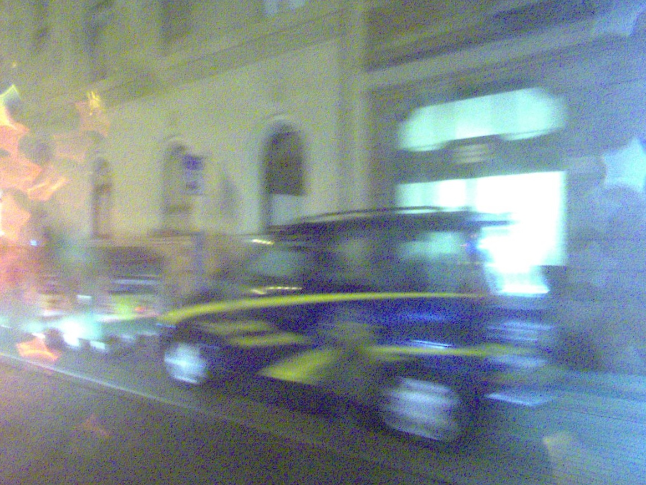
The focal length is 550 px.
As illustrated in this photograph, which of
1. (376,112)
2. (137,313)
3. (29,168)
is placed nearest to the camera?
(137,313)

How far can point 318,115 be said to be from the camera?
929cm

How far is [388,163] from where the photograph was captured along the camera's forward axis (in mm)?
8366

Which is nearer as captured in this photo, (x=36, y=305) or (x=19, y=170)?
(x=36, y=305)

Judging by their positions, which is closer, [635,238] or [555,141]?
[635,238]

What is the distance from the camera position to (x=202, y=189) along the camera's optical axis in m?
10.4

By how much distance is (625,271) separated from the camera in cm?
665

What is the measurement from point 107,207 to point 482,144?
31.3 ft

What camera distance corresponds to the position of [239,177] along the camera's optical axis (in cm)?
1038

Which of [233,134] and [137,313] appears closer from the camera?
[137,313]

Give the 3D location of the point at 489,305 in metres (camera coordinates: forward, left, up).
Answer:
(3.82, -1.09, -0.40)

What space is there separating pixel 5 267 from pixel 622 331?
26.2ft

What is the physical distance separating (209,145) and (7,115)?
9.47 m

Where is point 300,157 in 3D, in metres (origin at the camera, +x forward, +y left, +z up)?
(9.90, 0.42, 1.47)

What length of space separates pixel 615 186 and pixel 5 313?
8159mm

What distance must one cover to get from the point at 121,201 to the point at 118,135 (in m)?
1.56

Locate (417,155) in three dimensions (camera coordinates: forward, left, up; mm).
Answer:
(8344, -1371, 1249)

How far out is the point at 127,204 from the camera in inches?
485

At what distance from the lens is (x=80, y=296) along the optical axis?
268 inches

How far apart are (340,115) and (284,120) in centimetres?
127

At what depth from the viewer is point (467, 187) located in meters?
7.93

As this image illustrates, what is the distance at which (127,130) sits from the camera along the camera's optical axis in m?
12.4

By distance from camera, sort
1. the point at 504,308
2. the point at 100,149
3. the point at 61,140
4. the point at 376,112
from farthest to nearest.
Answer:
the point at 61,140 > the point at 100,149 > the point at 376,112 > the point at 504,308
